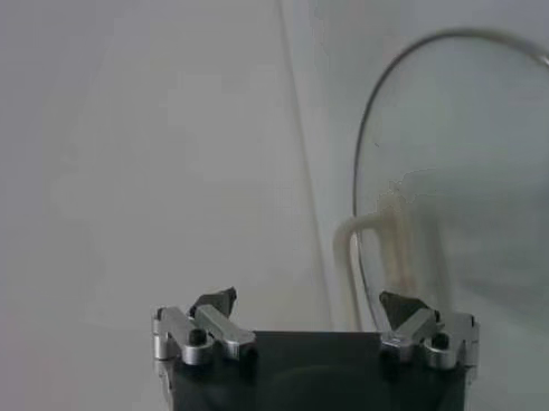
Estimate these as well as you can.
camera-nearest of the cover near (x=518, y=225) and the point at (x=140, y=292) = cover near (x=518, y=225)
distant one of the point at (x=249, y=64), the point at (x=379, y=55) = point at (x=249, y=64)
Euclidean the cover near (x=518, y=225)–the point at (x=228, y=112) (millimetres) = 464
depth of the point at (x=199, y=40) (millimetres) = 564
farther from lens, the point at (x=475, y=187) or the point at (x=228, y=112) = point at (x=228, y=112)
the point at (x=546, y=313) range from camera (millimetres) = 162
